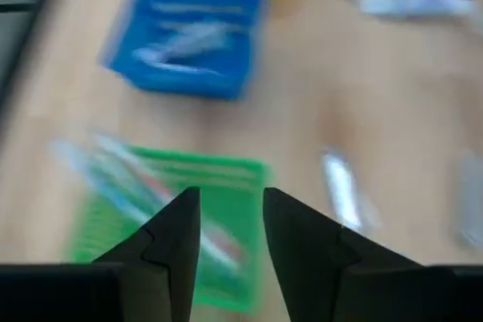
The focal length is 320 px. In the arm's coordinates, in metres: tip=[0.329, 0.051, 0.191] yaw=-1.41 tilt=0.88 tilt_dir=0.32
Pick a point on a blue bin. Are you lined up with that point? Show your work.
Blue bin: pixel (158, 11)
Spot straight below the gripper: (256, 271)
Offset right in the picture ≈ -0.091 m
Offset up in the picture ≈ 0.294 m
Picture right, in the arm's axes = (cos(yaw), sin(yaw)) = (cos(-1.41), sin(-1.41)) = (0.160, -0.987)
Picture up, in the arm's axes = (-sin(yaw), cos(yaw)) = (0.987, 0.160)
Move = offset right × picture right + offset up × picture up = -0.091 × (0.160, -0.987) + 0.294 × (0.987, 0.160) = (0.276, 0.137) m
Goal = tip + move = (0.329, 0.051) + (0.276, 0.137) = (0.605, 0.188) m
Distance to move = √(0.276² + 0.137²) = 0.308 m
Lined up (within 0.02 m)? 0.308 ≥ 0.02, so no
